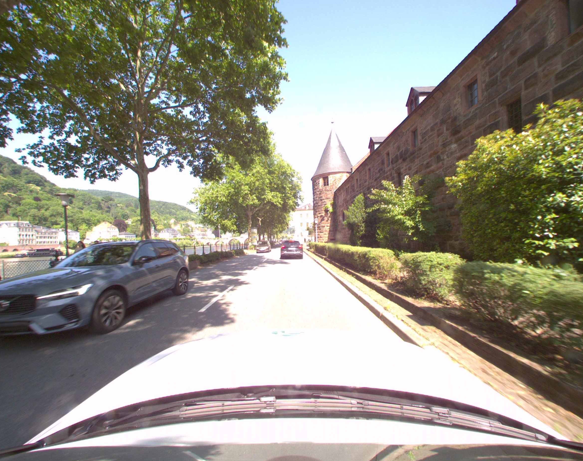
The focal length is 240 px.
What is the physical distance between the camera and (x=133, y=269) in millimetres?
4917

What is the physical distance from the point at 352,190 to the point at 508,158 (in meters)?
22.9

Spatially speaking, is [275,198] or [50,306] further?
[275,198]

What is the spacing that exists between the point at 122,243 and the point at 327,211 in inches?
1382

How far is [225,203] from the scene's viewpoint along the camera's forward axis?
39828mm

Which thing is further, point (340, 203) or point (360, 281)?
point (340, 203)

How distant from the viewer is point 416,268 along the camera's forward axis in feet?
15.5

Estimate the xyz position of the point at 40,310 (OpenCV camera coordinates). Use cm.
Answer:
(-412, 129, 387)

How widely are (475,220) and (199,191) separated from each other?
126 feet

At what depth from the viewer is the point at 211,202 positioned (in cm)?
3847

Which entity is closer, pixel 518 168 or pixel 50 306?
pixel 50 306

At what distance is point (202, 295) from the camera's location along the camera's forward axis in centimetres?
677

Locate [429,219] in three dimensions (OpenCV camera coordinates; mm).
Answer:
(7877, -598, 13858)

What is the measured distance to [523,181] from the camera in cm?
624

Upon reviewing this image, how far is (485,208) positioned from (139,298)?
9.51 m

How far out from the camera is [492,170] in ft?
23.7

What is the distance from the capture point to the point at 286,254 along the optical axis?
18171 mm

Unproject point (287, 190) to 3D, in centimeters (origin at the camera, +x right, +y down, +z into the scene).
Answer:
(-66, -652, 3971)

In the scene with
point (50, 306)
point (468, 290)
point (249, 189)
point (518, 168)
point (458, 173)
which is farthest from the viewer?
point (249, 189)

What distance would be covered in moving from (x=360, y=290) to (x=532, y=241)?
491 centimetres

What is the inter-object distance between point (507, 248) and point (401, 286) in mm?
3878

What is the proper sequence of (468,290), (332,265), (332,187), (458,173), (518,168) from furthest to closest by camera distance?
1. (332,187)
2. (332,265)
3. (458,173)
4. (518,168)
5. (468,290)

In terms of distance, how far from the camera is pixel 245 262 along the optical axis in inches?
675
